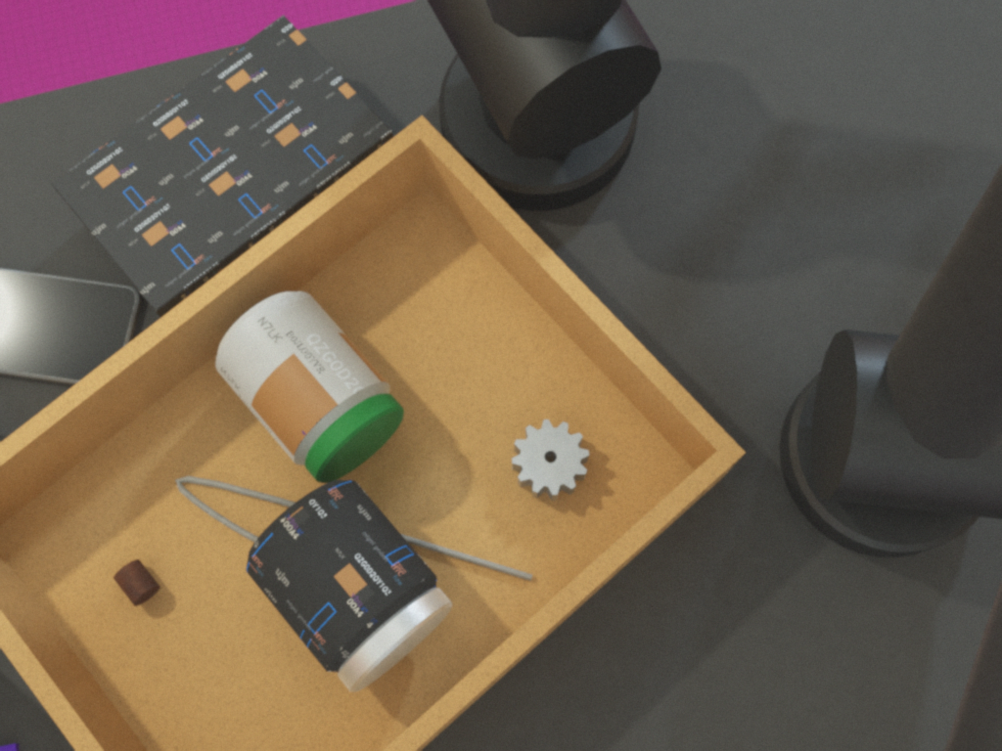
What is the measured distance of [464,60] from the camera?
0.70 meters

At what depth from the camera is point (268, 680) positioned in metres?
0.71

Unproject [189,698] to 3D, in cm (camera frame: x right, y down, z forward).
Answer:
(-19.5, 20.2, 71.1)

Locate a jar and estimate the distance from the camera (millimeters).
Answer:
(346, 582), 642 millimeters

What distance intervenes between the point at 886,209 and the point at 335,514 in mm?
441

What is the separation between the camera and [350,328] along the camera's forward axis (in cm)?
77.9

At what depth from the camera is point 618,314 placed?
0.78 m

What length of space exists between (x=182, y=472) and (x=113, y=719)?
0.521ft

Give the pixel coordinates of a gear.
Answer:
[556, 450]

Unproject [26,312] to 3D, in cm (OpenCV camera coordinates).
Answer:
(-32.5, -4.3, 77.9)

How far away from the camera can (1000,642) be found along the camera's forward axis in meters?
0.32

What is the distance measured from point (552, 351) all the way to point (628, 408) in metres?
0.06

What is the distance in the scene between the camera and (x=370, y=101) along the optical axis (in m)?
0.83

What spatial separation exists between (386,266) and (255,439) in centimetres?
14.9

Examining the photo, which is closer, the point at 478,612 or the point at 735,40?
the point at 478,612

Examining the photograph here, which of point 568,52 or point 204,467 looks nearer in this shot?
point 568,52

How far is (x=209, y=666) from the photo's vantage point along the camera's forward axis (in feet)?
2.35

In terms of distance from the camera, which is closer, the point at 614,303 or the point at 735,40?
the point at 614,303

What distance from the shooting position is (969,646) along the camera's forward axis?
2.352ft
